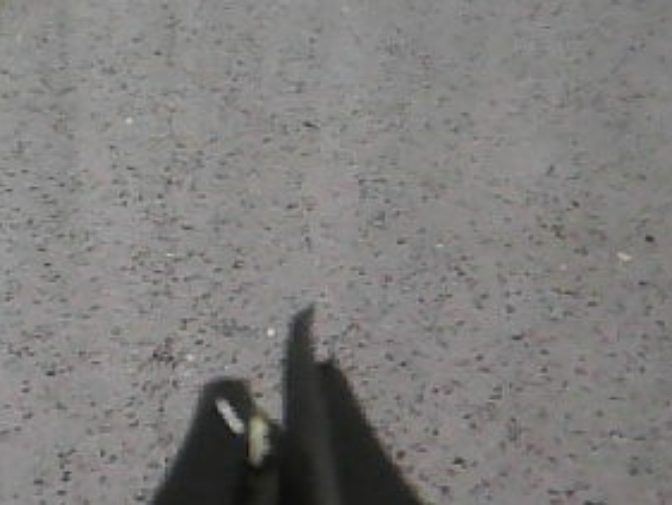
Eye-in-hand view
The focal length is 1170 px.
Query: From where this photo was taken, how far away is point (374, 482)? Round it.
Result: That's 9 centimeters.
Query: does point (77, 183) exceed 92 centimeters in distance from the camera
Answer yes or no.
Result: No.
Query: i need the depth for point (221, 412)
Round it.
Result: About 11 centimeters from the camera.
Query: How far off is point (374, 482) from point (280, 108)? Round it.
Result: That's roughly 36 centimeters.
